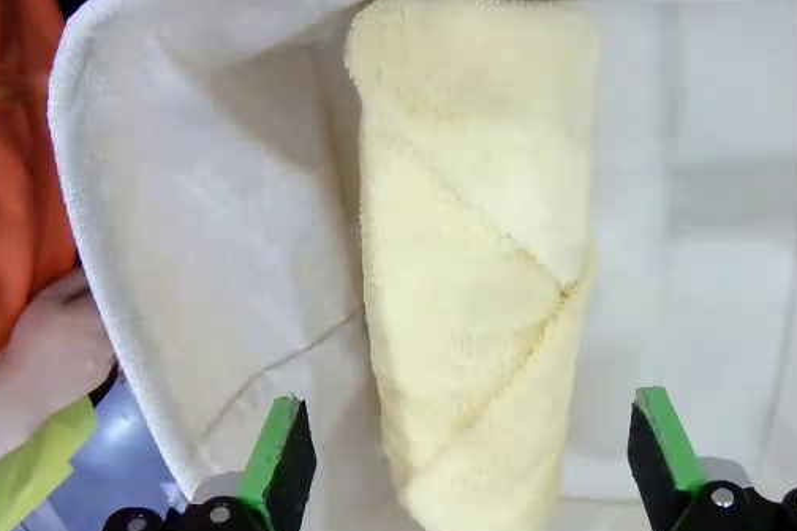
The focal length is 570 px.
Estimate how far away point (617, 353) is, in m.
0.25
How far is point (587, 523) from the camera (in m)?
0.27
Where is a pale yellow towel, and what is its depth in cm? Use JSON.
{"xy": [472, 256], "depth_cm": 17.3}
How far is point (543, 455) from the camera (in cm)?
21.3
